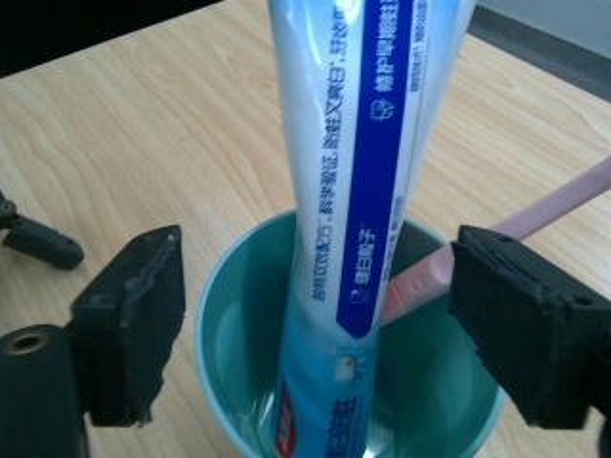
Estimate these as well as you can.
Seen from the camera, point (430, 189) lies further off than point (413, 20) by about 193 millimeters.
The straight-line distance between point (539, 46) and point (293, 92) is 1678 millimeters.
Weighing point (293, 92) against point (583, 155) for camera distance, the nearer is point (293, 92).
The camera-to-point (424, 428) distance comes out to 158 millimeters.
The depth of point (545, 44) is 1439 millimeters.
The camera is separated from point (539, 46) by 1455 millimeters.
